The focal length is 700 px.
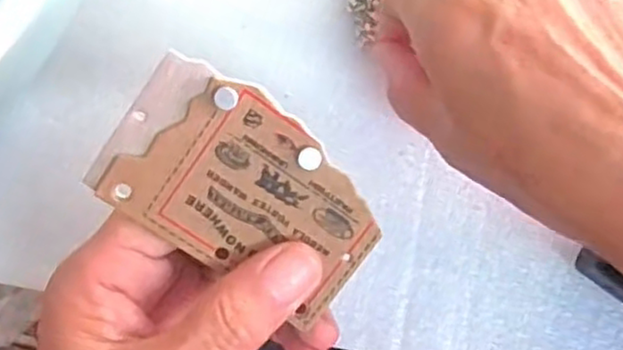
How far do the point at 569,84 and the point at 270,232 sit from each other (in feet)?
0.32

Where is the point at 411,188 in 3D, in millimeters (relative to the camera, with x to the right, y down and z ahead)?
(40, 5, 278)

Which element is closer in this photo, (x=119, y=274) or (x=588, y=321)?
(x=119, y=274)

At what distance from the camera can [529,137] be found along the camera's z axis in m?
0.20

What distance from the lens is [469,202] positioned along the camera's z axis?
0.28 metres

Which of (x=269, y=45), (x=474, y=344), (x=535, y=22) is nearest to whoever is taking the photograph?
(x=535, y=22)

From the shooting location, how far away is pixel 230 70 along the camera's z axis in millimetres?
289

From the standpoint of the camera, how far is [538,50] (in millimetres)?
198

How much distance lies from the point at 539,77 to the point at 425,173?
0.09 metres

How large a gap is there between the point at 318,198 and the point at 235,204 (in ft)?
0.08

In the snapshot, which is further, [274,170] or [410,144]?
[410,144]

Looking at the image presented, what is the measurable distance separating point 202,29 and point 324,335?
0.457 ft

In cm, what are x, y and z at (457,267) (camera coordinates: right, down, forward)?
(5.6, 3.6, 27.0)

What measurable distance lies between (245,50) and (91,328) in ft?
0.44

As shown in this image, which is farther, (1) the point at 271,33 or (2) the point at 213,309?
(1) the point at 271,33

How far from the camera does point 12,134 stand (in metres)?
0.28

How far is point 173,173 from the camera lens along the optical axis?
0.21 meters

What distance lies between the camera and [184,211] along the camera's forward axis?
0.22 metres

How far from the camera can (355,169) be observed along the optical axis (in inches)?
11.00

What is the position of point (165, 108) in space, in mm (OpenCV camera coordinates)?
(-43, -20, 208)

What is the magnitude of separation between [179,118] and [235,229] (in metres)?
0.04

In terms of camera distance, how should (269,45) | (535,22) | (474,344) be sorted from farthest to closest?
(269,45) > (474,344) > (535,22)

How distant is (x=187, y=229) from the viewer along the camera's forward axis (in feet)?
0.72
